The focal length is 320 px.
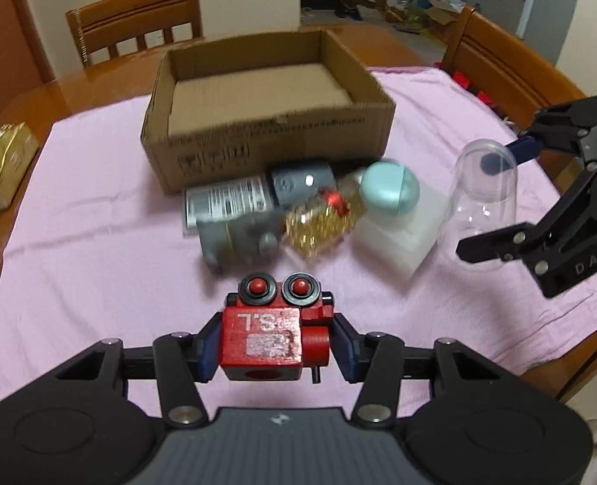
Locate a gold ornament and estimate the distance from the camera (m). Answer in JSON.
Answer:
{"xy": [318, 222], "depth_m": 0.260}

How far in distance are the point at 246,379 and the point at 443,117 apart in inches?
16.95

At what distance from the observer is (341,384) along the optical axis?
0.722ft

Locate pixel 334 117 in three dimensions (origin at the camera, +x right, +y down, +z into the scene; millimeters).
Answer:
(35, -117, 285)

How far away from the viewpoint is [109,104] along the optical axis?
1.397ft

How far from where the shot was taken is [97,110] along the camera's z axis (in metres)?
0.413

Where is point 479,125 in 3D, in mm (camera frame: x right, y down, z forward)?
(272, -173, 403)

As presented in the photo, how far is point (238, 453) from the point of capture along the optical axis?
0.048 m

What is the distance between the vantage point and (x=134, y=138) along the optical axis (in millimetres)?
369

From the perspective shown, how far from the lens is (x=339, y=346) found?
123 millimetres

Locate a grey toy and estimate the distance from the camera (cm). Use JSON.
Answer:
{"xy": [236, 234], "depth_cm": 24.1}

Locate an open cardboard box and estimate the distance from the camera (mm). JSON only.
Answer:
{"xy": [266, 105], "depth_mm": 385}

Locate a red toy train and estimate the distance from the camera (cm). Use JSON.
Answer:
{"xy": [271, 334], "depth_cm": 12.6}

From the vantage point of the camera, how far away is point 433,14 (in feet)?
7.627

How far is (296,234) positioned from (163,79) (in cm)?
28.3

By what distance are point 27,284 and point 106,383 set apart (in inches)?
11.70

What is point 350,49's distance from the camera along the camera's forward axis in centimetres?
53.8

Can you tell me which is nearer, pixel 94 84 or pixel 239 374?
pixel 239 374

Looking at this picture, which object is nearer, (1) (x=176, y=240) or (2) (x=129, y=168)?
(1) (x=176, y=240)

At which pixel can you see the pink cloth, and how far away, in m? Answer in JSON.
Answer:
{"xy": [90, 222], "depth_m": 0.294}

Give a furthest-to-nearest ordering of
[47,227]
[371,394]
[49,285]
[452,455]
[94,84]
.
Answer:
[94,84] → [47,227] → [49,285] → [371,394] → [452,455]

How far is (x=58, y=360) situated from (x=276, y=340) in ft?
0.750

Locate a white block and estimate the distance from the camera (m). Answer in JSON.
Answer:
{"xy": [396, 239], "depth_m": 0.245}
